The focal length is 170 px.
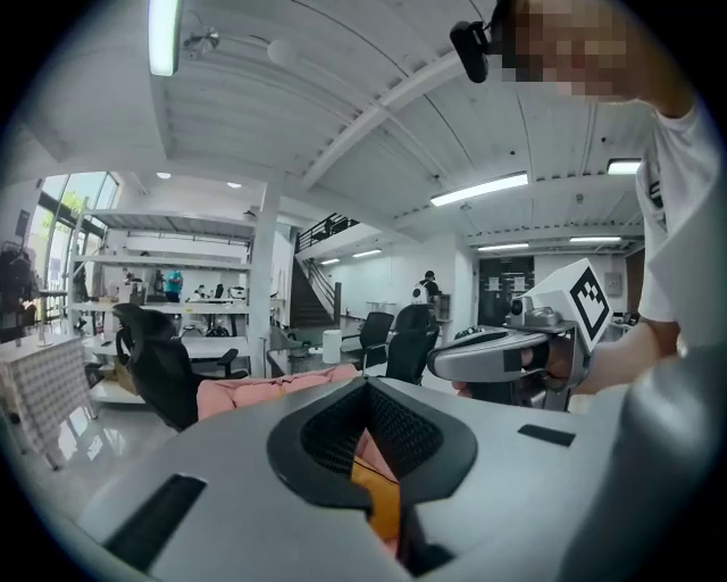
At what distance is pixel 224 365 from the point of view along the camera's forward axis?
973 millimetres

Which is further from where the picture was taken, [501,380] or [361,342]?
[361,342]

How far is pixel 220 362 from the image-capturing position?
3.033ft

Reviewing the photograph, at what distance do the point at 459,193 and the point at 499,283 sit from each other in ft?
14.735

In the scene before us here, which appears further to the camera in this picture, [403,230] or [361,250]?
[361,250]

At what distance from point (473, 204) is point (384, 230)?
1.856 m

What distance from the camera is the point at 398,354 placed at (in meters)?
0.858

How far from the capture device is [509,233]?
3359 millimetres

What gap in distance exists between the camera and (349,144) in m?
1.461

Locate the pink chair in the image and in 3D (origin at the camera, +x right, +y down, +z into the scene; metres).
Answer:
(244,393), at (-0.435, 0.376, 0.499)

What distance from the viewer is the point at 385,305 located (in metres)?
4.867

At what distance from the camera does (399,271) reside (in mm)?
4912

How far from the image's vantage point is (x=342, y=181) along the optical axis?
2363mm

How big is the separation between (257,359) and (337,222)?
5.174 metres

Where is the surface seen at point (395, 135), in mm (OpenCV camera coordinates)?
(347, -1679, 1457)

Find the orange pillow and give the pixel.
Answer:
(384, 509)

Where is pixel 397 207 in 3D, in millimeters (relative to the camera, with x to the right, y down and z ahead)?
(648, -1634, 3107)

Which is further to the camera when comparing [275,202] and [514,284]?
[514,284]

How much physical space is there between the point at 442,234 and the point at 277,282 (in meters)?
4.564
